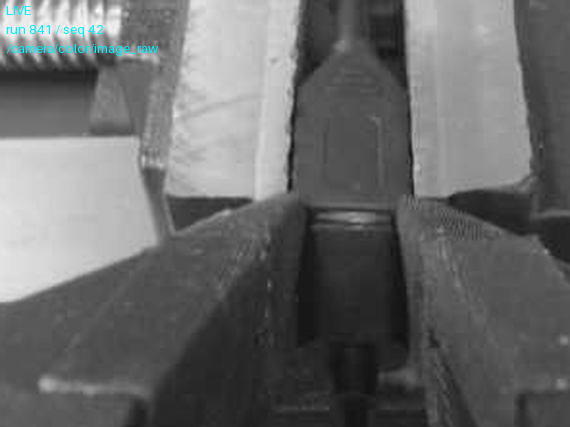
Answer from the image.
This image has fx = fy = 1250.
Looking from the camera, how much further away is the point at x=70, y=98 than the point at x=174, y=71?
3.1 in
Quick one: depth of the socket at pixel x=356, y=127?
7.7 in
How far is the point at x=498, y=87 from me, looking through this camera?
7.7 in
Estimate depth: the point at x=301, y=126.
7.7 in
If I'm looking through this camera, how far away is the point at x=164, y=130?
7.9 in
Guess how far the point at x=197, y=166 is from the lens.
7.4 in
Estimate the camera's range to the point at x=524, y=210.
7.3 in
